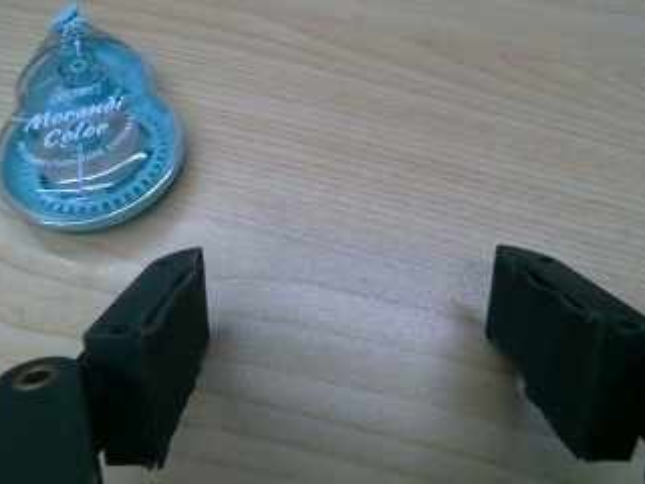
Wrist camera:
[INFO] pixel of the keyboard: Can't see any keyboard.
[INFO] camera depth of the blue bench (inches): Not found.
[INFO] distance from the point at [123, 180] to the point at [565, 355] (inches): 4.4
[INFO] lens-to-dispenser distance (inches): 4.5
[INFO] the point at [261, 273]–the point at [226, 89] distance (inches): 2.8
